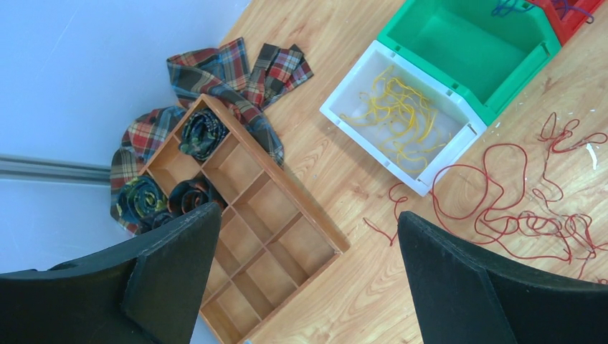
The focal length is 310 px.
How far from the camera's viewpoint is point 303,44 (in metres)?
0.547

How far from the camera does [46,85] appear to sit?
1.549 ft

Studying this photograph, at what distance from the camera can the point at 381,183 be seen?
1.538 feet

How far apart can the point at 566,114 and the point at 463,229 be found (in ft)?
0.627

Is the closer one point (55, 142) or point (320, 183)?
point (320, 183)

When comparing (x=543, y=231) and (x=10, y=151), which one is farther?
(x=10, y=151)

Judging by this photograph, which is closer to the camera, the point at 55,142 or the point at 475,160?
the point at 475,160

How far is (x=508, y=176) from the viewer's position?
15.84 inches

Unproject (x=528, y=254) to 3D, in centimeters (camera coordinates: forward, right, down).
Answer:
(38.5, 27.6, 9.9)

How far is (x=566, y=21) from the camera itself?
35.5 centimetres

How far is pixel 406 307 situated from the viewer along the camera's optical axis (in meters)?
0.438

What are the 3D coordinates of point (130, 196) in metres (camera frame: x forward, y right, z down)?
(0.554, -0.322, 0.037)

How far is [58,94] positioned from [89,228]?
23.1 centimetres

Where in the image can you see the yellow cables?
(401,115)

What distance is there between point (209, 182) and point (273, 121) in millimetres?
156

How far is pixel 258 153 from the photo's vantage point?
1.614ft

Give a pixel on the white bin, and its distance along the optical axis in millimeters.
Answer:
[373,153], 400 millimeters

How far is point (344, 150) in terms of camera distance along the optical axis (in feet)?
1.633

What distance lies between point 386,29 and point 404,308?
0.385 meters
